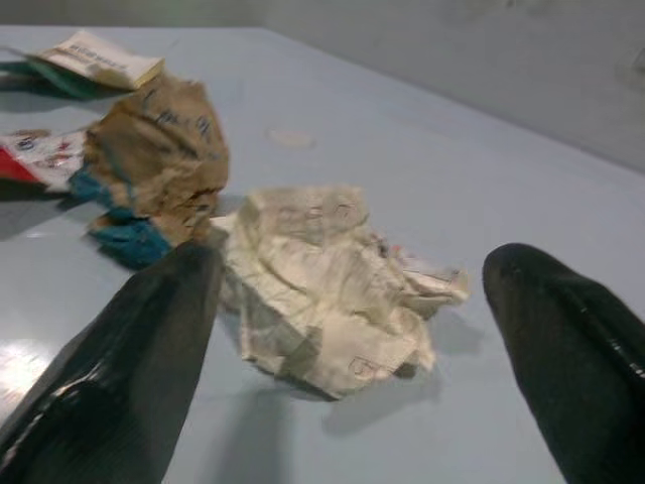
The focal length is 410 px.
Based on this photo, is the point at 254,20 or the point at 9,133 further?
the point at 254,20

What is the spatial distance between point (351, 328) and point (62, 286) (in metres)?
0.143

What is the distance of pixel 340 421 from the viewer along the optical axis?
17.6 centimetres

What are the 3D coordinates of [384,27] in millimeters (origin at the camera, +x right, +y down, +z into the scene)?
(128, -442, 851)

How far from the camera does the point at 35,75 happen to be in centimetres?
36.7

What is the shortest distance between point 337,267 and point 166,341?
15.6cm

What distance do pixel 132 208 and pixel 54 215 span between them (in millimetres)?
55

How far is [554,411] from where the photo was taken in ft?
0.247

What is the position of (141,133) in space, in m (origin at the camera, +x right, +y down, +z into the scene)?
(-0.103, -0.060, 0.230)

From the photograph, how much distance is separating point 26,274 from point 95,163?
71mm

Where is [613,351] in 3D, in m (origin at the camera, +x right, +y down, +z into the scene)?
(0.044, 0.017, 0.062)

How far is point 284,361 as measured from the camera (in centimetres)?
18.9

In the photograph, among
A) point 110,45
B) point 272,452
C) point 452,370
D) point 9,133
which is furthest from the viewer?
point 110,45

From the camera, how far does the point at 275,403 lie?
17.7cm

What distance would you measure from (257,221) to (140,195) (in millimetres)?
73

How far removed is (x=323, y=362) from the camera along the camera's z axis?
18.3 cm

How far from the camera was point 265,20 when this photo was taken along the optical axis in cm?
88.4

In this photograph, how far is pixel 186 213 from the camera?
0.766ft

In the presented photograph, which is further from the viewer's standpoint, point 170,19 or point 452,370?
point 170,19

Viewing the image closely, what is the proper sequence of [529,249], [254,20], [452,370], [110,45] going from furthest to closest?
[254,20] > [110,45] > [452,370] > [529,249]

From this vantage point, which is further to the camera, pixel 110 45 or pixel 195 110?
pixel 110 45

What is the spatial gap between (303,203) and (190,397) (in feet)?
0.486

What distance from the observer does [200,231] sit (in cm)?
23.3
